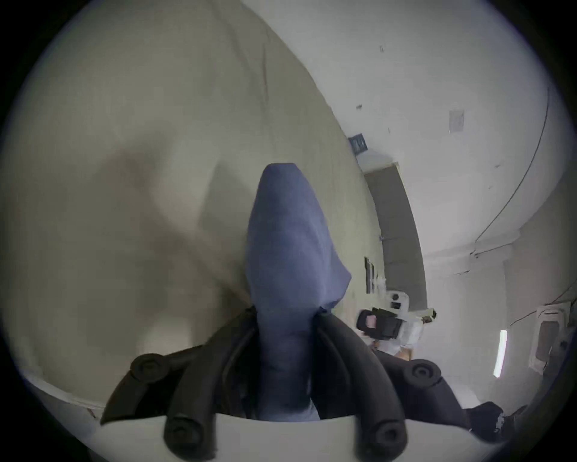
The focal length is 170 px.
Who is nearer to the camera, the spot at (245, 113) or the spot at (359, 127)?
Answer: The spot at (245, 113)
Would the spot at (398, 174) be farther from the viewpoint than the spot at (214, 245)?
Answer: Yes
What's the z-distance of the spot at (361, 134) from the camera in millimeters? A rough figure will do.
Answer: 1070 millimetres
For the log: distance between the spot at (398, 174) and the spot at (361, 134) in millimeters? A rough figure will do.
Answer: 443 millimetres
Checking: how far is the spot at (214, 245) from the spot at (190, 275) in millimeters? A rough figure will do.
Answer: 29 millimetres
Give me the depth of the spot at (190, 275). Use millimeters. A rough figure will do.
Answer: 97 millimetres
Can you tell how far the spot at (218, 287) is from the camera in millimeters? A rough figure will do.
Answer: 113 millimetres
